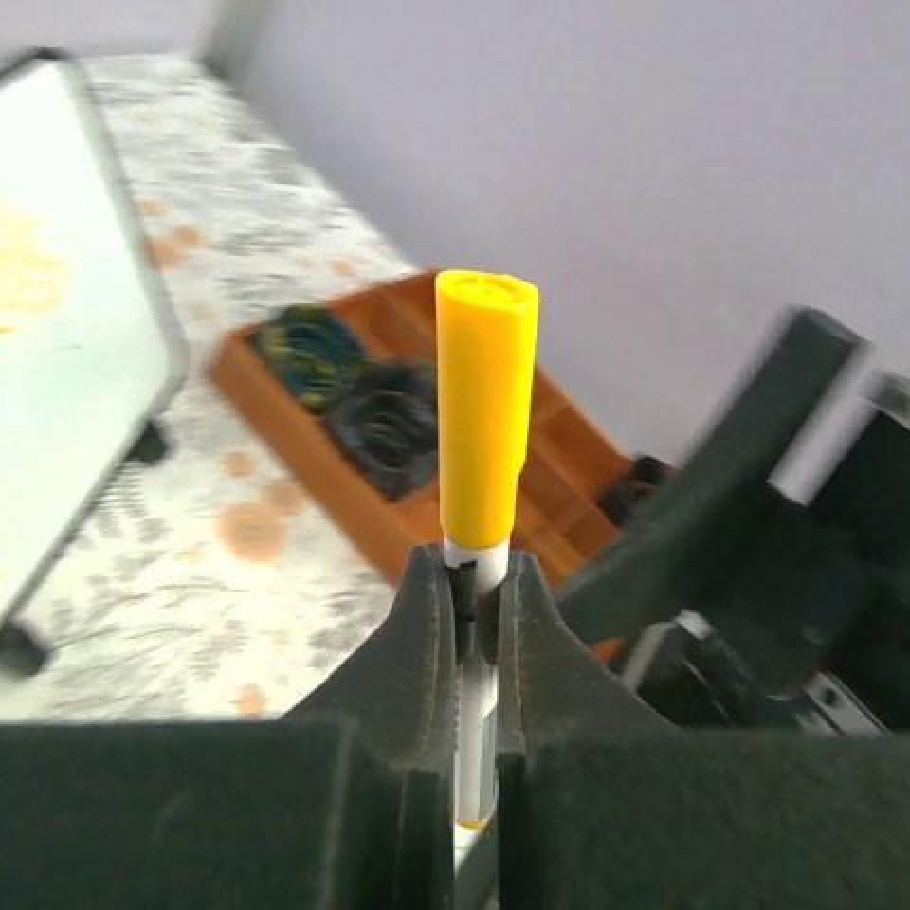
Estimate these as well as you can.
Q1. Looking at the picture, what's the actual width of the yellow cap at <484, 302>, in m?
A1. 0.012 m.

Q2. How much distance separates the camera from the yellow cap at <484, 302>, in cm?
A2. 9.6 cm.

